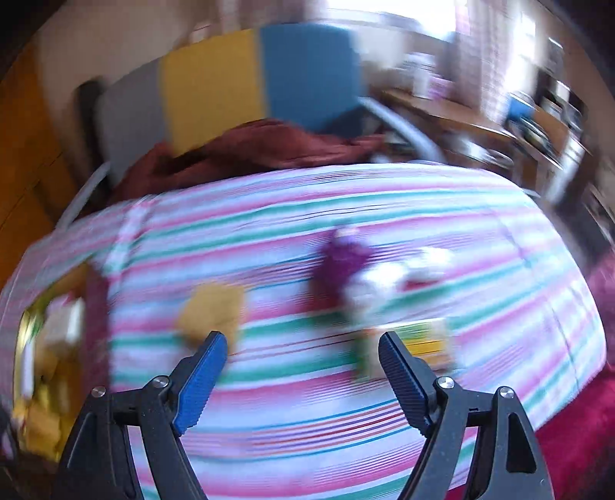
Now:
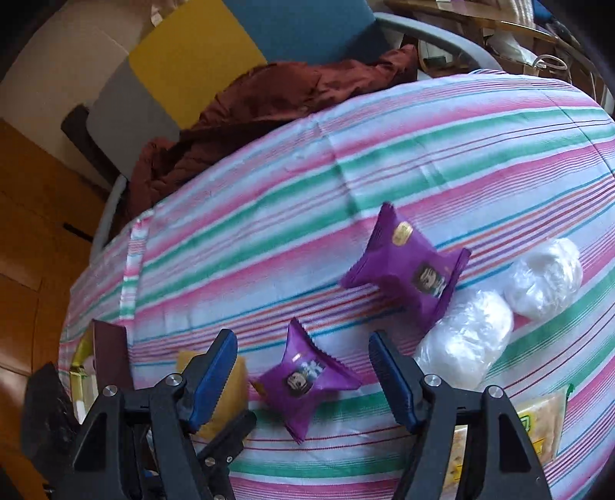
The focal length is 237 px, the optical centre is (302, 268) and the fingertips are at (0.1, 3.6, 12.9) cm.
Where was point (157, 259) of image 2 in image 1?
[162, 230]
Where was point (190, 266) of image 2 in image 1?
[196, 239]
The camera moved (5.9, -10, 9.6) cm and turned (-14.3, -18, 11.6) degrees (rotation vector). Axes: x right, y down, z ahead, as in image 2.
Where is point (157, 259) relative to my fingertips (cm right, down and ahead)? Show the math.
Same point in image 1: (162, 230)
Lens distortion: large, but it mostly cancels out here
With the camera's turn undone = (162, 230) rotated by (14.3, 18, -11.6) degrees = (234, 195)
Parallax in x = 234 - 157 = 77 px
Pixels from centre = 234 - 302 = -68 px
Depth = (focal length * move right - pixels from centre * move ahead) / parallax = (237 * 5.9 - (-68) * 9.6) / 77 = (1398.3 - (-652.8)) / 77 = 2051.1 / 77 = 26.6 cm
Right of the camera ≈ -18.8 cm
Down from the camera ≈ -1.2 cm
From the fingertips = (right, down, depth) - fingertips = (-18.8, -1.2, 26.6) - (0.1, 3.6, 12.9) = (-18.9, -4.8, 13.7) cm
Between the fingers? no
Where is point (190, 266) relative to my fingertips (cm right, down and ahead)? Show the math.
Same point in image 1: (196, 239)
Lens distortion: small
With the camera's turn undone = (196, 239) rotated by (14.3, 18, -11.6) degrees = (264, 196)
Parallax in x = 264 - 190 = 74 px
Pixels from centre = 264 - 302 = -38 px
Depth = (focal length * move right - pixels from centre * move ahead) / parallax = (237 * 5.9 - (-38) * 9.6) / 74 = (1398.3 - (-364.8)) / 74 = 1763.1 / 74 = 23.8 cm
Right of the camera ≈ -12.1 cm
Down from the camera ≈ -0.2 cm
From the fingertips = (right, down, depth) - fingertips = (-12.1, -0.2, 23.8) - (0.1, 3.6, 12.9) = (-12.2, -3.8, 10.9) cm
Between the fingers? no
